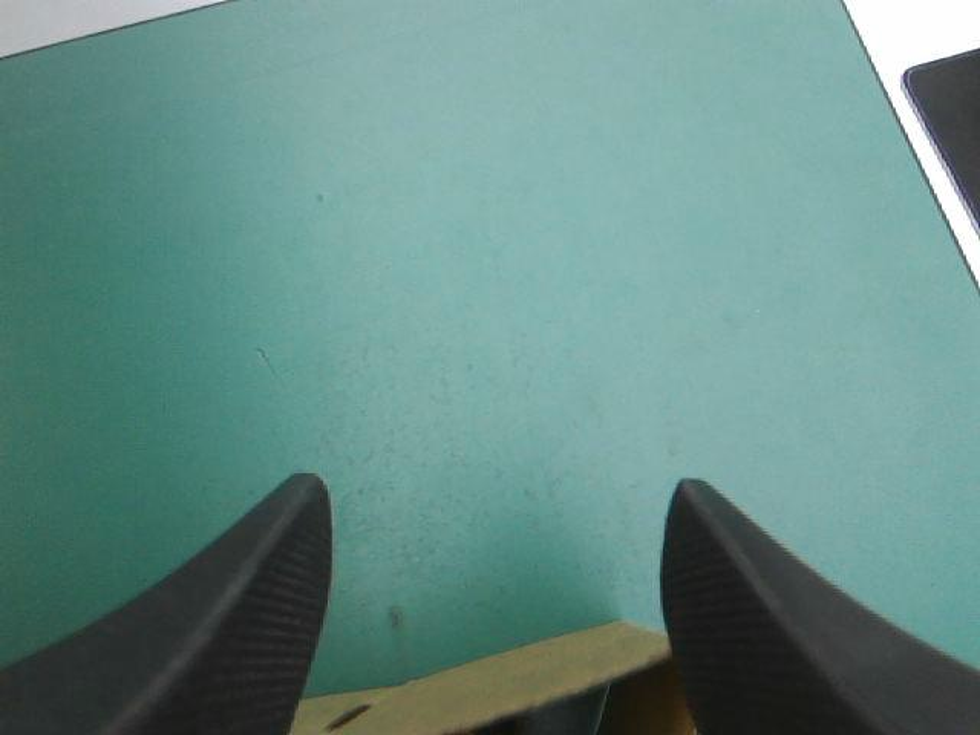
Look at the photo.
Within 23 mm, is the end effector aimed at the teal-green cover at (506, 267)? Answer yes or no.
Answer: no
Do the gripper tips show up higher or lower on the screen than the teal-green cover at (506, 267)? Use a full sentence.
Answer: In the image, the gripper tips appear lower than the teal-green cover at (506, 267).
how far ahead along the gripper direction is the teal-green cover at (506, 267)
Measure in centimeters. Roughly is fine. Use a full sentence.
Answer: For the fingertips to be even with the teal-green cover at (506, 267), the arm must advance 28 cm.
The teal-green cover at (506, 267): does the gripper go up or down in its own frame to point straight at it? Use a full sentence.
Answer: For pointing at the teal-green cover at (506, 267), the required vertical shift in the gripper's own frame is down.
